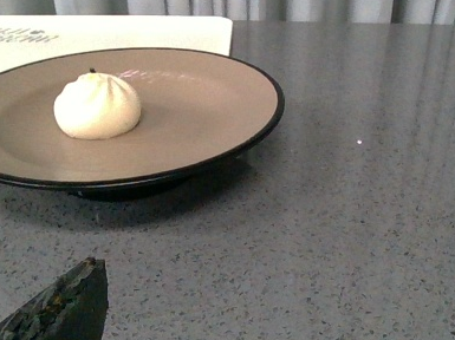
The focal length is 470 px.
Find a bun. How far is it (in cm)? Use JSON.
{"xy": [97, 105], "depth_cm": 30.9}
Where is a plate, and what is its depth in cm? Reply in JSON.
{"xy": [215, 109], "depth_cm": 35.9}
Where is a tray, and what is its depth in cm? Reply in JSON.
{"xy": [50, 44], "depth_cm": 58.6}
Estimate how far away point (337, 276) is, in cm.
24.2
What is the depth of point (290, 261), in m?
0.25
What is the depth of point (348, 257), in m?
0.26
